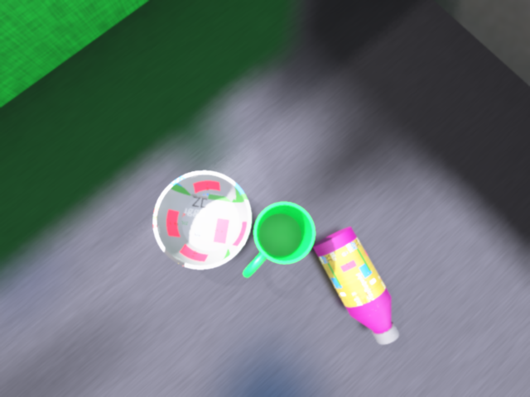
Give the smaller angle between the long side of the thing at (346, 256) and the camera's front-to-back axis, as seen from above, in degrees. 26 degrees
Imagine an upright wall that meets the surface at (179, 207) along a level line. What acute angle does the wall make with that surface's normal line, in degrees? 58 degrees
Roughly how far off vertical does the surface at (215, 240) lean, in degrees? 90 degrees
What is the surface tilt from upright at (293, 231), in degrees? 90 degrees
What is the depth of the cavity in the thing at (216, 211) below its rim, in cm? 5 cm
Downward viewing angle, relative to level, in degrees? 81 degrees
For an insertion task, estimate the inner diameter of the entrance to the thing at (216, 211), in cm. 12 cm
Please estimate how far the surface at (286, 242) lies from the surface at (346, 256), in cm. 9 cm
